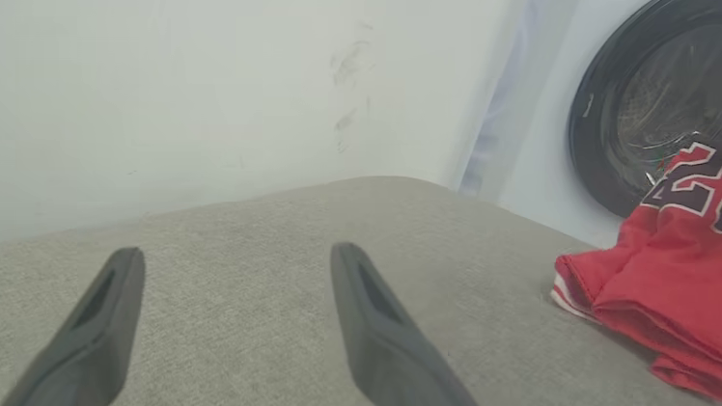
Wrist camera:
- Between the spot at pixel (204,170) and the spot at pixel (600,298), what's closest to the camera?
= spot at pixel (600,298)
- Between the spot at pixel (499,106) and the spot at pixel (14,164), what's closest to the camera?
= spot at pixel (14,164)
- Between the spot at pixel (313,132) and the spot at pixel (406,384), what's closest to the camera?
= spot at pixel (406,384)
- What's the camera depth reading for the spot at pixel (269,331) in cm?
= 24.6
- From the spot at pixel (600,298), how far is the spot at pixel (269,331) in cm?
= 22.3
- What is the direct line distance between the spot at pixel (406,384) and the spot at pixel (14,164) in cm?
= 48.0
